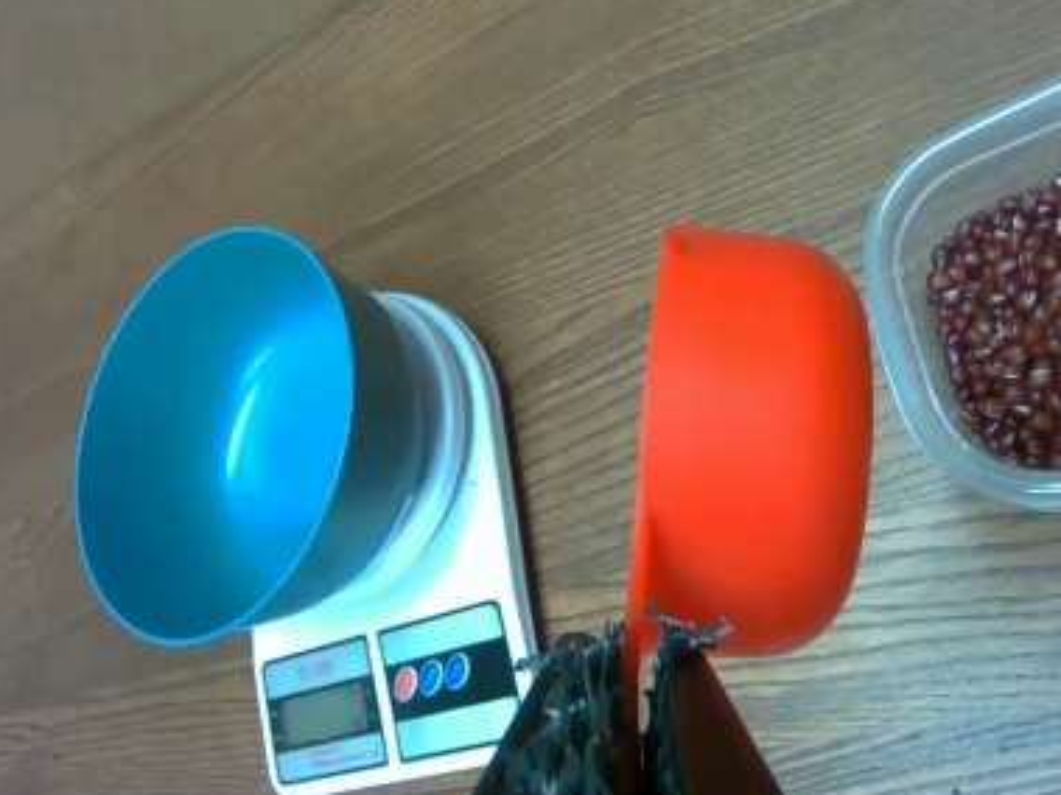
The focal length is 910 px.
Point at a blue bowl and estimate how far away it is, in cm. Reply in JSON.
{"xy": [250, 429], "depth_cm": 43.4}
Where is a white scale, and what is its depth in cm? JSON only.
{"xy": [393, 681], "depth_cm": 38.9}
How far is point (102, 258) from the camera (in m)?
0.613
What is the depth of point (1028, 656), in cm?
29.3
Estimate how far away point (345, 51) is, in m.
0.538
